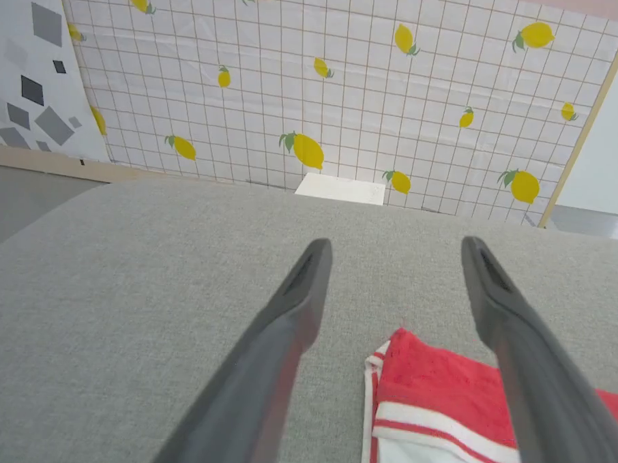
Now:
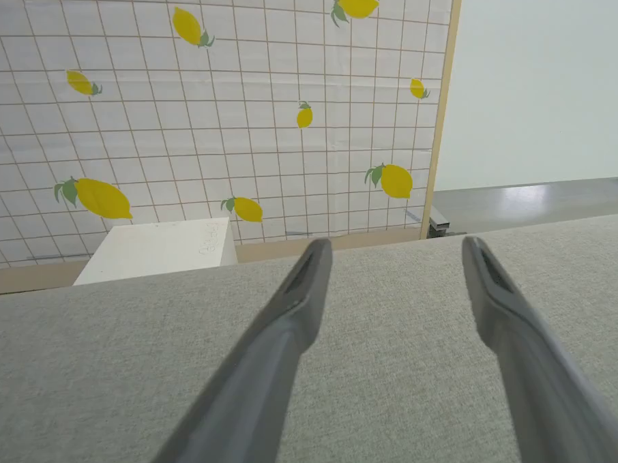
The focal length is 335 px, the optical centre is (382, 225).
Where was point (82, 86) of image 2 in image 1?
[321, 70]
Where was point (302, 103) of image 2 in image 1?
[467, 108]
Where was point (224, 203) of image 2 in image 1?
[386, 173]
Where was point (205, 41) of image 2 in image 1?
[412, 51]
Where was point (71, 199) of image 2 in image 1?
[288, 146]
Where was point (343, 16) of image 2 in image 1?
[522, 45]
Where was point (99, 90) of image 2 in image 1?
[331, 75]
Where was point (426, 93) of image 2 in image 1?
[574, 116]
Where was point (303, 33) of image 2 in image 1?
[486, 54]
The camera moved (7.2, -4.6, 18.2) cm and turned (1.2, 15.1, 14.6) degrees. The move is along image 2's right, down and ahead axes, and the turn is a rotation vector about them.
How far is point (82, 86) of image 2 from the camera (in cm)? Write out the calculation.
In image 1: (321, 70)
Lens distortion: too large to triangulate
Depth by eye ≈ 53.6 cm
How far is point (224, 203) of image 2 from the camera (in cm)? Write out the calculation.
In image 1: (386, 173)
Lens distortion: small
Corrected for the turn = (386, 173) rotated by (-1.2, -15.1, -14.6) degrees = (284, 191)
Parallax in x = 284 − 224 = 60 px
Pixels from centre = 284 − 382 = -98 px
Depth = (focal length × move right − pixels from centre × move ahead) ÷ parallax = (335 × 7.2 − (-98) × 18.2) ÷ 60 = (2412 − (-1783.6)) ÷ 60 = 4195.6 ÷ 60 = 69.9 cm
